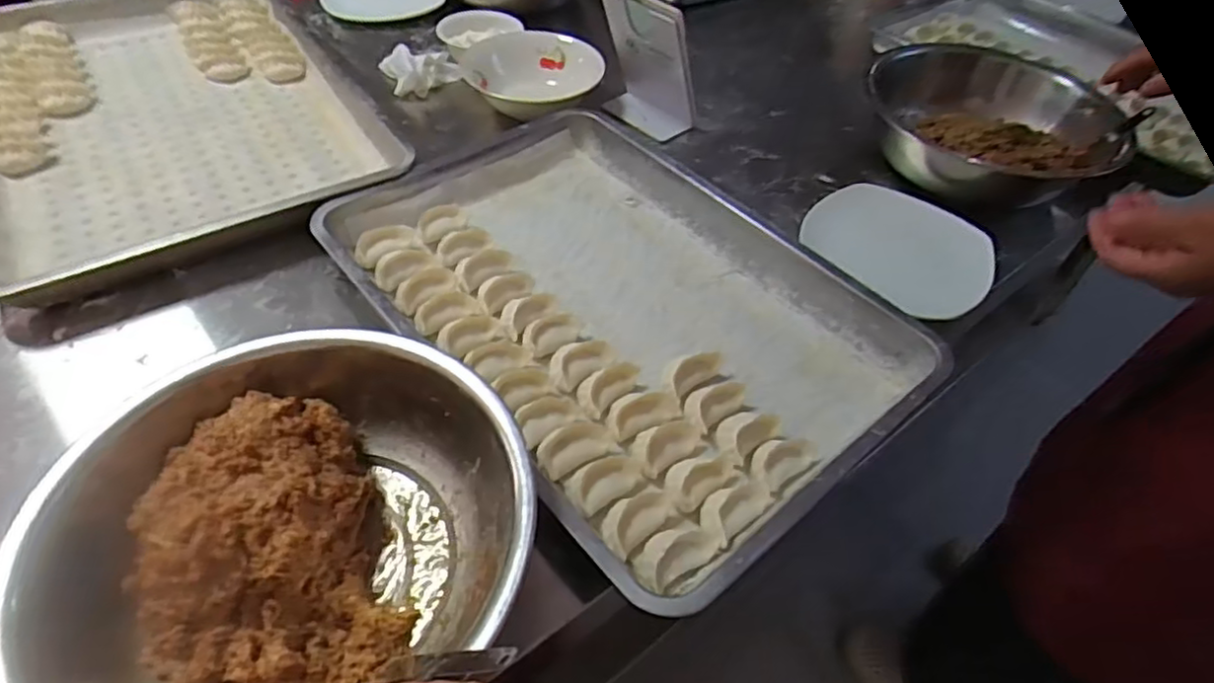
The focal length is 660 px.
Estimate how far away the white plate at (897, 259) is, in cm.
66.2
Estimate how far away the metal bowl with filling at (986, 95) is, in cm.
77.9
